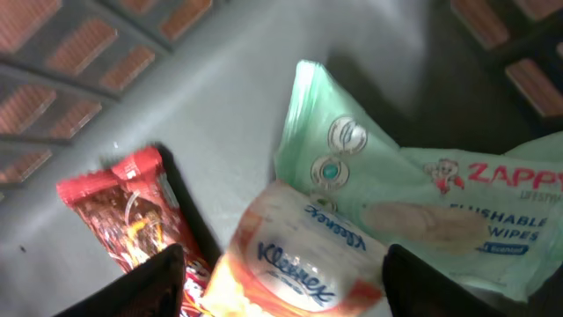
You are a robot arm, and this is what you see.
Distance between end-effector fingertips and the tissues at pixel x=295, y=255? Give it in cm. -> The gap is 0.5 cm.
